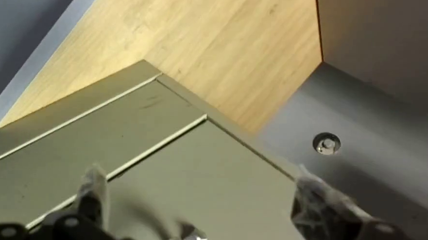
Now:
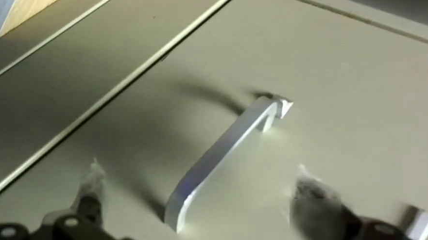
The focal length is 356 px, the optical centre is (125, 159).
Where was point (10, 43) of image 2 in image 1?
[4, 136]
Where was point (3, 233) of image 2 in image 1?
on the gripper
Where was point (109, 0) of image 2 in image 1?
[92, 112]
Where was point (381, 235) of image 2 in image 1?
on the gripper
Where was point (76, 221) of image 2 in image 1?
on the gripper
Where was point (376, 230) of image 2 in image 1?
on the gripper
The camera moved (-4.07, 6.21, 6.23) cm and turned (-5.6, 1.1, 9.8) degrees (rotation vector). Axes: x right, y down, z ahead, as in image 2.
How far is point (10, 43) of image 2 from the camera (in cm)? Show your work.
In image 1: (4, 136)
Lens distortion: small
Corrected for the turn = (4, 136) rotated by (5.6, -1.1, -9.8) degrees = (-10, 123)
Parallax in y = 123 - 43 = 80 px
Pixels from centre = 123 - 159 = -36 px
Depth = (focal length × move down - pixels from centre × move ahead) / parallax = (356 × 6.21 - (-36) × 6.23) / 80 = (2210.76 - (-224.28)) / 80 = 2435.04 / 80 = 30.4 cm
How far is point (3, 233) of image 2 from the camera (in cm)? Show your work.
In image 1: it moves with the camera, so can't triangulate
Depth ≈ 11.1 cm
